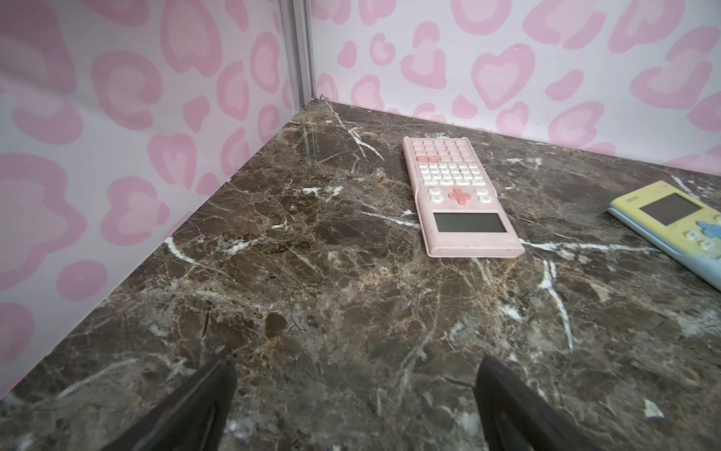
how far away is the point at (646, 172) from the camera in this shot
I need it in metres. Digits only. -> 0.299
Distance of the pink calculator at (456, 187) from the lens? I need it in metres. Digits only. -> 0.260
checking depth order, the point at (541, 272) or the point at (605, 109) nearer the camera? -> point at (541, 272)
Camera-to-point at (222, 228) range? I need it in metres. Digits only. -> 0.246
Say the depth of the point at (355, 75). I need it in metres. Digits only. -> 0.398
Is the gap between the camera and the point at (388, 76) smaller than 0.2 meters? -> no
